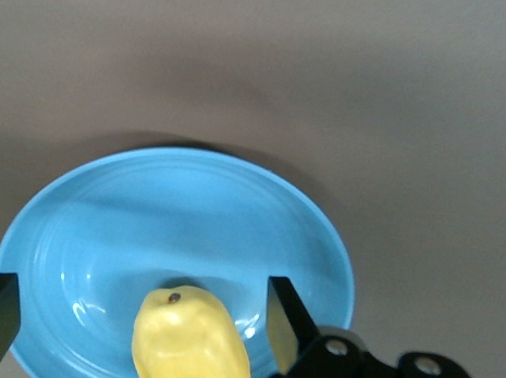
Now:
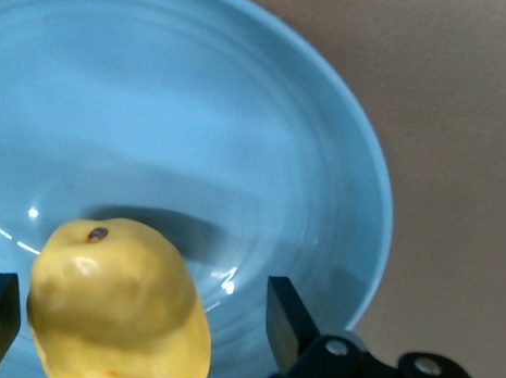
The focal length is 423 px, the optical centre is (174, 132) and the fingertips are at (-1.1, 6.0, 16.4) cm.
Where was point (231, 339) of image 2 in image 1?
[260, 366]
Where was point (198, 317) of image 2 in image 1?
[240, 345]
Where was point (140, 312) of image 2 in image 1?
[208, 344]
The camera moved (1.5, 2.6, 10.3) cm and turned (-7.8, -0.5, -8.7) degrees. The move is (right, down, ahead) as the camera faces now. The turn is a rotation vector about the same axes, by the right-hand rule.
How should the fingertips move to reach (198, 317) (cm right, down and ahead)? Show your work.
Match in image 1: (240, 345)
Lens distortion: small
Without the rotation = (240, 345) rotated by (7.8, 0.5, 8.7) degrees = (213, 285)
Disparity in y = 285 - 317 = -32 px
Pixels from centre = 285 - 132 = 153 px
Depth = (focal length · move down - pixels from centre · move ahead) / disparity = (423 · 2.6 - 153 · 10.3) / (-32) = (1099.8 - 1575.9) / (-32) = -476.1 / (-32) = 14.9 cm
Right of the camera = (x - centre x) · depth / focal length = (198 - 174) · 14.9 / 423 = 0.8 cm
Down from the camera = (y - centre y) · depth / focal length = (317 - 132) · 14.9 / 423 = 6.5 cm
From the fingertips = (right, down, depth) - fingertips = (0.8, 6.5, 14.9) - (-1.1, 6.0, 16.4) = (1.9, 0.5, -1.5) cm
Is that point where the fingertips would close? yes
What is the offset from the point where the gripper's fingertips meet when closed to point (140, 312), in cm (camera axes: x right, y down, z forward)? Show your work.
Match in image 1: (208, 344)
Lens distortion: small
Without the rotation = (208, 344) rotated by (7.8, 0.5, 8.7) degrees = (183, 279)
Disparity in x = 183 - 140 = 43 px
Pixels from centre = 183 - 174 = 9 px
Depth = (focal length · move right - pixels from centre · move ahead) / disparity = (423 · 1.5 - 9 · 10.3) / 43 = (634.5 - 92.7) / 43 = 541.8 / 43 = 12.6 cm
Right of the camera = (x - centre x) · depth / focal length = (140 - 174) · 12.6 / 423 = -1.0 cm
Down from the camera = (y - centre y) · depth / focal length = (312 - 132) · 12.6 / 423 = 5.4 cm
From the fingertips = (right, down, depth) - fingertips = (-1.0, 5.4, 12.6) - (-1.1, 6.0, 16.4) = (0.1, -0.6, -3.8) cm
Is that point where the fingertips would close? maybe
